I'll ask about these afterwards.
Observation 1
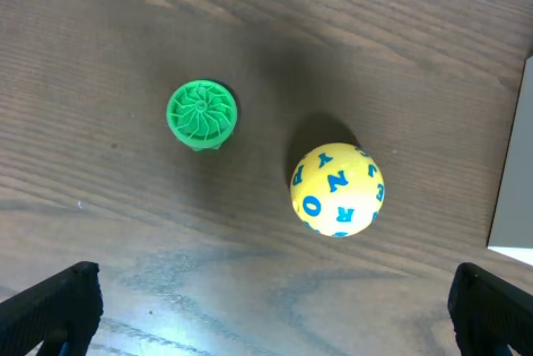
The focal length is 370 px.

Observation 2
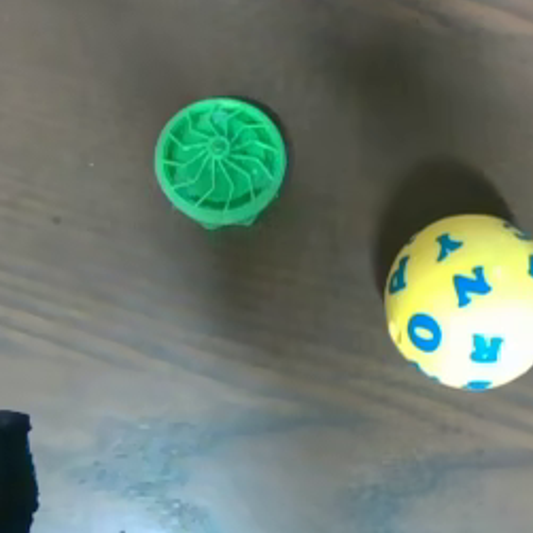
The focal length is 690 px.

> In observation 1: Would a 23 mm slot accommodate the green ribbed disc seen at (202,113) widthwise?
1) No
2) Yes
1
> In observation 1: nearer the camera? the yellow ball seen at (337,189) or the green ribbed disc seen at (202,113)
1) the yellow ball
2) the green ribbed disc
1
